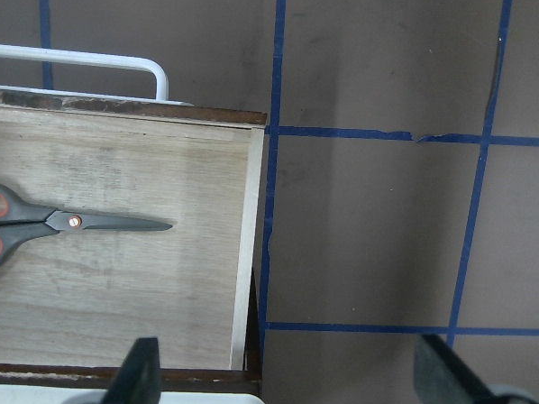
How big is the sideways gap from the hand to the scissors @ (3,221), and which way? Reply in plain English.
The side offset from the fingertips to the scissors @ (3,221) works out to 21.8 centimetres left.
How far must you still advance to be level with the scissors @ (3,221)? Reply in plain English.
The approach depth from the fingertips to the scissors @ (3,221) is about 18.5 centimetres.
vertical offset, wrist-cam image, gripper line to the scissors @ (3,221)
Reply in plain English.
In the gripper's own frame, the scissors @ (3,221)'s up/down displacement from the approach line is 1.6 centimetres up.
